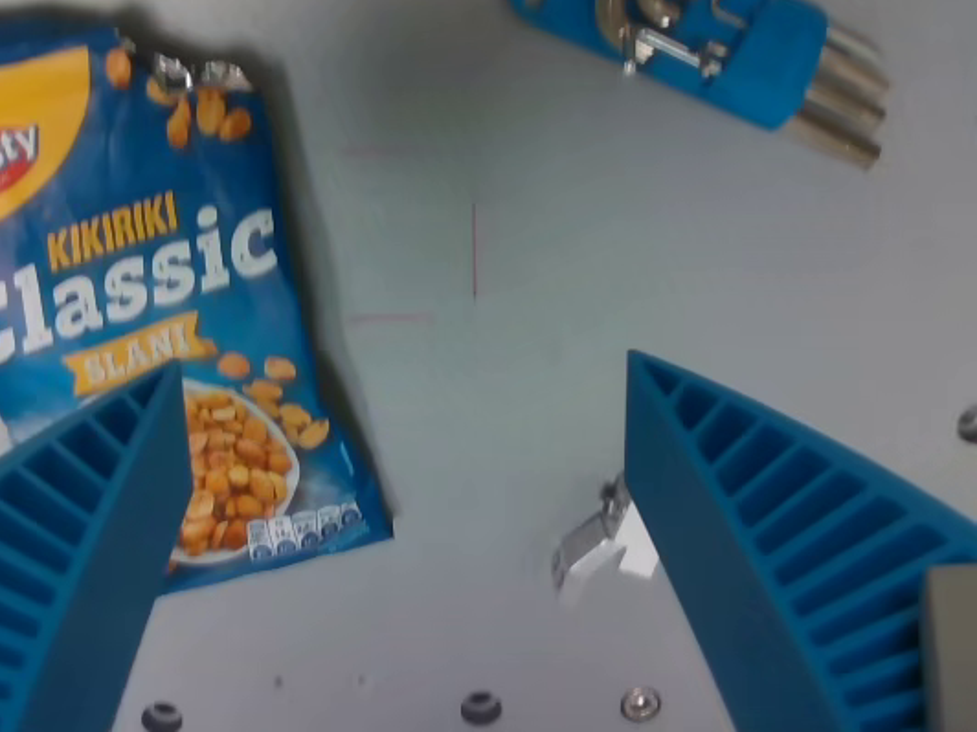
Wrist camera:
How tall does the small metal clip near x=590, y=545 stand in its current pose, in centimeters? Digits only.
2.0
